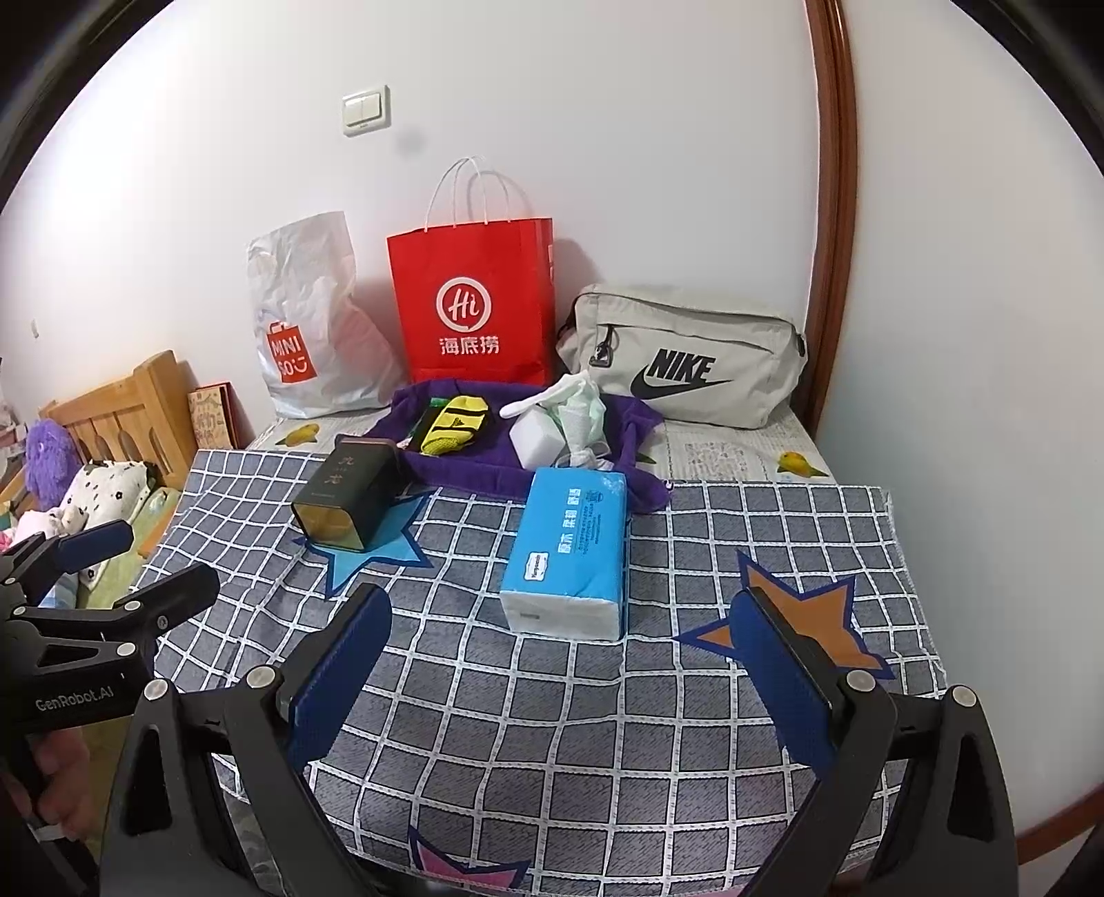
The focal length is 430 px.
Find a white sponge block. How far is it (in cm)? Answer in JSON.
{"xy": [535, 434], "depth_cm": 48.2}
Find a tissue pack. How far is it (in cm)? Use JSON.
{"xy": [565, 568], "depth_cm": 31.1}
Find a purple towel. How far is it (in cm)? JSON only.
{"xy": [488, 468], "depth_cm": 45.0}
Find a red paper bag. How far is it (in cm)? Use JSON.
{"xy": [473, 288], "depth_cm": 56.3}
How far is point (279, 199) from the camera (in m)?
0.56
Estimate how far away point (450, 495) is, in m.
0.47
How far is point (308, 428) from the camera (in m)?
0.61
